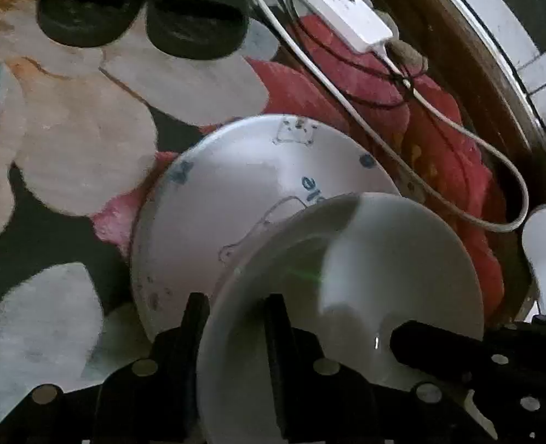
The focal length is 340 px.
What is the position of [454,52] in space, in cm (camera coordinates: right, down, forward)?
(29.3, -26.3, 42.9)

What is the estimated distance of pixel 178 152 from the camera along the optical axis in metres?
0.240

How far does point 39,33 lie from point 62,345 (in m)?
0.260

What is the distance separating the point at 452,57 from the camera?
436 millimetres

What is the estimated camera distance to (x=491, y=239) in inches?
15.57

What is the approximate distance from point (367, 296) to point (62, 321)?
0.583 feet

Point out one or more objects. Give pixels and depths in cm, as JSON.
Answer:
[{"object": "white power strip", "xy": [331, 2], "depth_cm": 34.4}]

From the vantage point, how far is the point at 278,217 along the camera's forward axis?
22.4 centimetres

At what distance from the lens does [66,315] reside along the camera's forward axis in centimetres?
17.7

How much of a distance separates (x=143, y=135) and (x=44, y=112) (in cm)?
8.2

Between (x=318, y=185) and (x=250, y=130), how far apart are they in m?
0.067

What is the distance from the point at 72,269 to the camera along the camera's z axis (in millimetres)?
186

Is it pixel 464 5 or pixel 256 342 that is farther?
pixel 464 5

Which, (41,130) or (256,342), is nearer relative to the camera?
(256,342)

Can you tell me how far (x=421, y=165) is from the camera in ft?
1.195

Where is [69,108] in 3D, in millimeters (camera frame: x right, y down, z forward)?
(-151, -86, 210)

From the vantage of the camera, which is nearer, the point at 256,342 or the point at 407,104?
the point at 256,342

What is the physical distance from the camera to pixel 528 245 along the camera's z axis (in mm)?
316
